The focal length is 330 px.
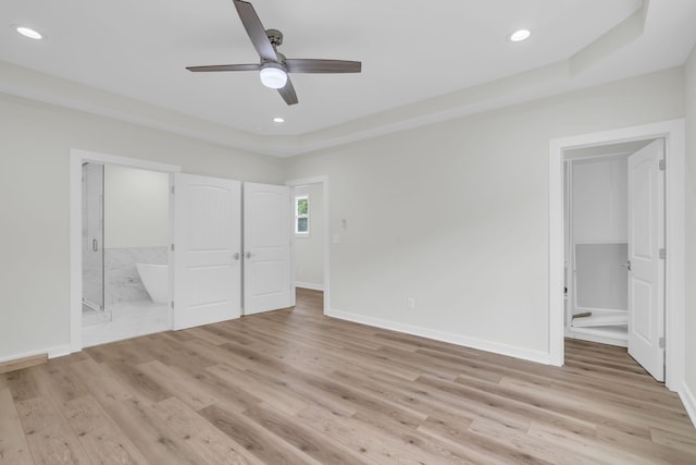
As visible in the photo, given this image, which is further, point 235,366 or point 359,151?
point 359,151

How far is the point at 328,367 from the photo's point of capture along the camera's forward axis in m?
3.16

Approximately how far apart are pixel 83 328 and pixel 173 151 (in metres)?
2.64

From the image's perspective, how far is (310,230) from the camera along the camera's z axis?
26.1ft

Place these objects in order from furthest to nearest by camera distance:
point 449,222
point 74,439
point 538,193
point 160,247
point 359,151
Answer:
point 160,247
point 359,151
point 449,222
point 538,193
point 74,439

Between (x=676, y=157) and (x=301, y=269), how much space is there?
683 cm

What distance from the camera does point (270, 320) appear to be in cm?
488

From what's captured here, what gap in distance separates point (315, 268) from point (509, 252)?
5.01 meters

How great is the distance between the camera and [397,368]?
3125 mm

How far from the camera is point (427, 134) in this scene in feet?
13.4

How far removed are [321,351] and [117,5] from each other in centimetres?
339

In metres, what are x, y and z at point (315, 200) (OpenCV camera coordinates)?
(-0.78, -0.77, 7.99)

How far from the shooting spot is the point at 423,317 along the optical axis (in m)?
4.11

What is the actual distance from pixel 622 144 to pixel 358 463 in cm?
432

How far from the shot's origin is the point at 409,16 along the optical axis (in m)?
2.34

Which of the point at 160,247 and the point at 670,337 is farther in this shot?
the point at 160,247

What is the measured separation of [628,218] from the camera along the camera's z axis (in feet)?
12.5

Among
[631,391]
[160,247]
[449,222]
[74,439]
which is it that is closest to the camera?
[74,439]

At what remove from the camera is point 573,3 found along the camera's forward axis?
2.18 meters

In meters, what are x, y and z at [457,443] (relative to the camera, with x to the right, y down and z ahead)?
(0.67, 1.29, 2.01)

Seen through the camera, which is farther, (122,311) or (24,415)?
(122,311)

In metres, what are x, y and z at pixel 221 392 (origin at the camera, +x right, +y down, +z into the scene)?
(-1.02, 1.28, 2.64)

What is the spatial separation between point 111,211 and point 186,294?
2.98 metres
